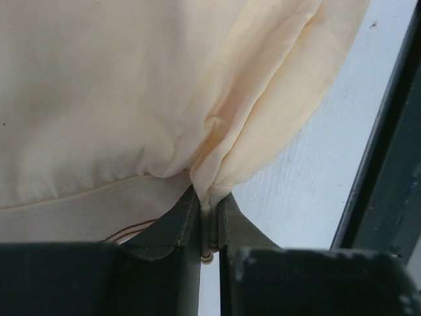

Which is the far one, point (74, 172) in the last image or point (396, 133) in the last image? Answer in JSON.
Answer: {"answer": "point (396, 133) in the last image"}
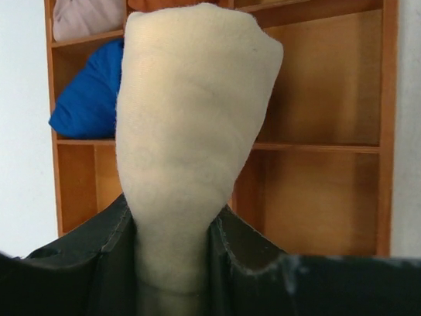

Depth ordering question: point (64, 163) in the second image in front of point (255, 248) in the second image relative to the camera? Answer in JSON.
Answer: {"answer": false}
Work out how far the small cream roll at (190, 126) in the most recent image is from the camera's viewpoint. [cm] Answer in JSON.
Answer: {"answer_cm": 9.6}
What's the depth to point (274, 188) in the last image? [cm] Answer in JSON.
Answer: {"answer_cm": 25.4}
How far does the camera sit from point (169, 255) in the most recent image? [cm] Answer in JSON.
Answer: {"answer_cm": 9.6}
